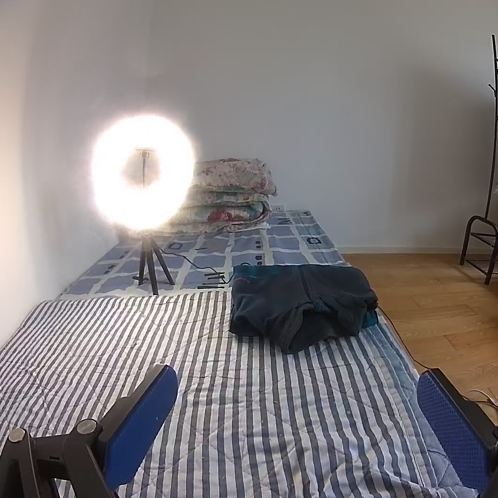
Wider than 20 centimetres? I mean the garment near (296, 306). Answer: yes
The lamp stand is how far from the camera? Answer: Around 75.7 centimetres.
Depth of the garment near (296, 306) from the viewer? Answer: Close to 58.5 centimetres.
